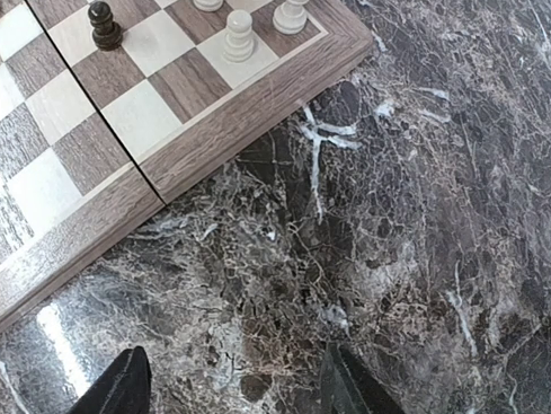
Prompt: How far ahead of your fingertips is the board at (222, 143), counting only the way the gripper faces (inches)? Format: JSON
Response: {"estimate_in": 4.0}

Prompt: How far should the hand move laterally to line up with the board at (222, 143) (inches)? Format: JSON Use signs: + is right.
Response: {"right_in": -0.2}

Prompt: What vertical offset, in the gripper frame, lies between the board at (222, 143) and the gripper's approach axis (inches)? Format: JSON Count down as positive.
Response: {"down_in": -0.9}

